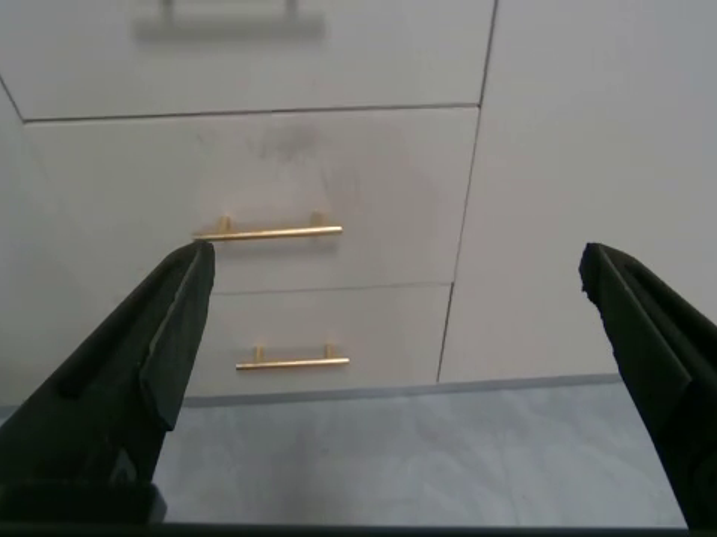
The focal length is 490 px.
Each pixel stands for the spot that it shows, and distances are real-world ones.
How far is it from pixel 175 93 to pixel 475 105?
0.828 ft

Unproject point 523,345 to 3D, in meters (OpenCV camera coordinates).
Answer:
(0.240, 0.112, 0.708)

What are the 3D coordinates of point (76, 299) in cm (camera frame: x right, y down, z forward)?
(-33.0, 3.6, 57.6)

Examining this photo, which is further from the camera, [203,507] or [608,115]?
[203,507]

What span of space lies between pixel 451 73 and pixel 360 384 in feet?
1.617

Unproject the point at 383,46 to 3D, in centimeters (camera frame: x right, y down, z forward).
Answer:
(1.9, -17.4, 38.1)

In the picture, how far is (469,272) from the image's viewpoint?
581 millimetres

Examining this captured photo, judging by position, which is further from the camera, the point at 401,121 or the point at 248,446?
the point at 248,446

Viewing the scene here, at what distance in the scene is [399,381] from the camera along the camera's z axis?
75.0 cm

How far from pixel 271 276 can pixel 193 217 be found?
0.375 ft

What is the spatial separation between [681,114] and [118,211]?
0.541 m

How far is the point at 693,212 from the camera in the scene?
1.745 feet

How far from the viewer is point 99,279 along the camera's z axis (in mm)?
551

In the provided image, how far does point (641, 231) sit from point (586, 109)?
19.6 centimetres

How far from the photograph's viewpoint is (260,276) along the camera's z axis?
56.3cm

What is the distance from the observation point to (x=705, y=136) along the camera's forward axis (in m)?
0.460

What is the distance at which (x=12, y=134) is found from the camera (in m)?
0.418

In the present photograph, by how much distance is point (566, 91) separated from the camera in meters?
0.418

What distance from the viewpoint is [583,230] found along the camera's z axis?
543mm

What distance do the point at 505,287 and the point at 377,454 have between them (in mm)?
308
